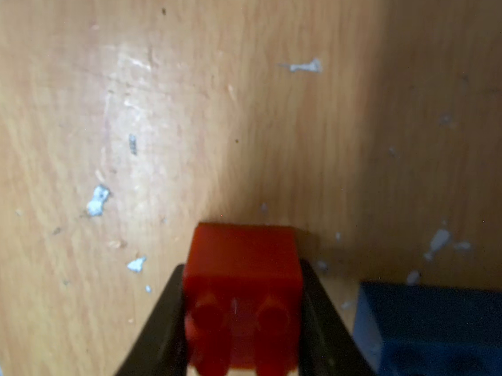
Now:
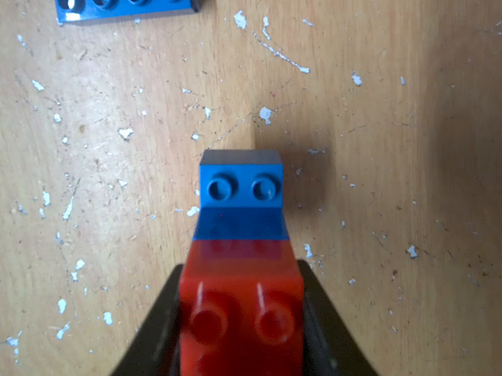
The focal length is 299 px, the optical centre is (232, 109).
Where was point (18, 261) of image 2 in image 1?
out of view
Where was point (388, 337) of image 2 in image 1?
out of view
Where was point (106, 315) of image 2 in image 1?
out of view
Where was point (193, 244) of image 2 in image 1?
on the gripper
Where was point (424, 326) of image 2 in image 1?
out of view
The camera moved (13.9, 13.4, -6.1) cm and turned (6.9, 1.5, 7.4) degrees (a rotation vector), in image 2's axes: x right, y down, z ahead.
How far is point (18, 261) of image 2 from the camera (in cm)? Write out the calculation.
In image 1: out of view, so can't triangulate
Depth ≈ 18.1 cm
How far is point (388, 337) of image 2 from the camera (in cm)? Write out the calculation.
In image 1: out of view, so can't triangulate
Depth ≈ 18.6 cm
